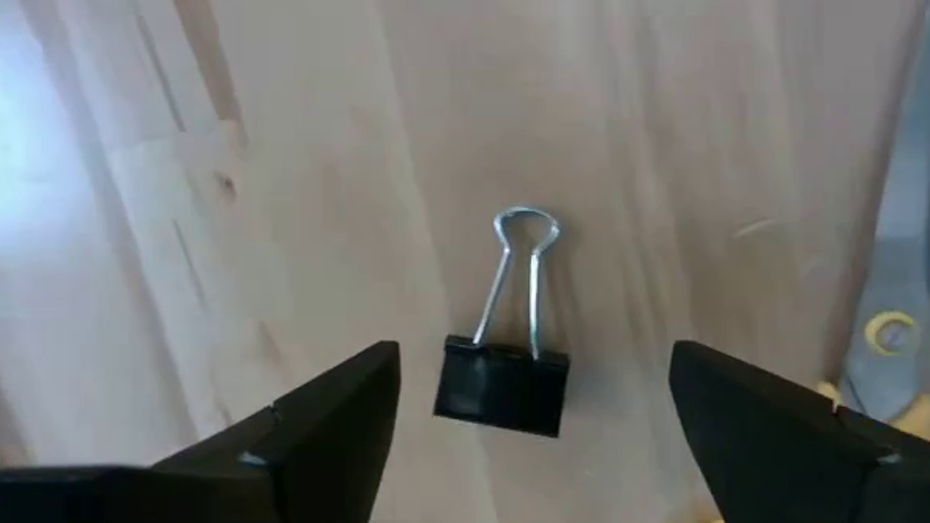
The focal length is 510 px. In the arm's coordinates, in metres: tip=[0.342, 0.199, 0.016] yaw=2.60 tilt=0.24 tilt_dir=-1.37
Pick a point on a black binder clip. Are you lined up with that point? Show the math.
Black binder clip: pixel (502, 389)
Spot straight below the gripper: (554, 333)
Gap right in the picture ≈ -0.013 m
Gap up in the picture ≈ -0.015 m
Picture right, in the arm's axes = (cos(yaw), sin(yaw)) = (cos(2.60), sin(2.60)) = (-0.857, 0.516)
Picture up, in the arm's axes = (-sin(yaw), cos(yaw)) = (-0.516, -0.857)
Move = gap right × picture right + gap up × picture up = -0.013 × (-0.857, 0.516) + (-0.015) × (-0.516, -0.857) = (0.019, 0.006) m
New position = tip + move = (0.342, 0.199) + (0.019, 0.006) = (0.361, 0.205) m
Distance to move = √(0.019² + 0.006²) = 0.01992 m
Lined up (within 0.02 m)? 0.01992 < 0.02, so yes
